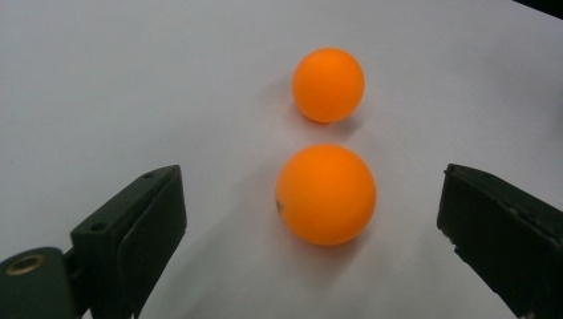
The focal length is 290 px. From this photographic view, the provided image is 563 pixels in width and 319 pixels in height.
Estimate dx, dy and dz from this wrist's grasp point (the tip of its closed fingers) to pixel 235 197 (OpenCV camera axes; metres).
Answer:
(-0.031, 0.010, 0.021)

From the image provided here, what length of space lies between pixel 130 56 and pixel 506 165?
24.3cm

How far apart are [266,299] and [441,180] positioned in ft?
0.372

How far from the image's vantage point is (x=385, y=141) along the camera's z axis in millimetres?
170

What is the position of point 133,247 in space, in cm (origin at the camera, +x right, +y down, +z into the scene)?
(-3.1, 1.8, 6.0)

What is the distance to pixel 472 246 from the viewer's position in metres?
0.071

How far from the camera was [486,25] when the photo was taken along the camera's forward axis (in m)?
0.292

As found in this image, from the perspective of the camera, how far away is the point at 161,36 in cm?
20.2

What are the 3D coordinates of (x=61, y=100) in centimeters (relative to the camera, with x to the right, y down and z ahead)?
(-11.9, -3.2, 15.5)

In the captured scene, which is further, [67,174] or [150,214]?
[67,174]

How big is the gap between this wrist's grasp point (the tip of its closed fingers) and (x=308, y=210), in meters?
0.016

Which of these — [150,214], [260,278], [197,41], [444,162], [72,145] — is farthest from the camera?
[197,41]

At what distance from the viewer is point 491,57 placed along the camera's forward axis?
25.2 centimetres

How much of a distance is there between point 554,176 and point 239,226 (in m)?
0.190

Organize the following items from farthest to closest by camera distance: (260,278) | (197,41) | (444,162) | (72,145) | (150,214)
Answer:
(197,41) > (444,162) > (72,145) > (260,278) > (150,214)

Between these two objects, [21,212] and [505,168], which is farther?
[505,168]

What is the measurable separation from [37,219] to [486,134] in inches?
9.70

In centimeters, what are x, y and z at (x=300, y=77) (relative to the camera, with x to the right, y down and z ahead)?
(1.0, -4.3, 15.1)

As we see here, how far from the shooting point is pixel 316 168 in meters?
0.104

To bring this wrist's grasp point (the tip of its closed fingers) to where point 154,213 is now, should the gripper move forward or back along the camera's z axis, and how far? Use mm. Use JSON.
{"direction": "back", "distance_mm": 45}

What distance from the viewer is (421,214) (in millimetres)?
142

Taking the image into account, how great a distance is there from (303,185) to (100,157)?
101 millimetres

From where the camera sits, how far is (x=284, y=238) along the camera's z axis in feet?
0.412

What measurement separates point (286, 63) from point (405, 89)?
8.7cm

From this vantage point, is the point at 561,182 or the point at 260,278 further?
the point at 561,182

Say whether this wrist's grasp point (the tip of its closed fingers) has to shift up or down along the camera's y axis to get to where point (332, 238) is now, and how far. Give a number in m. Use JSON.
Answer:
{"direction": "down", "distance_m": 0.021}

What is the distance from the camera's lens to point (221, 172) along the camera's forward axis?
14.1cm
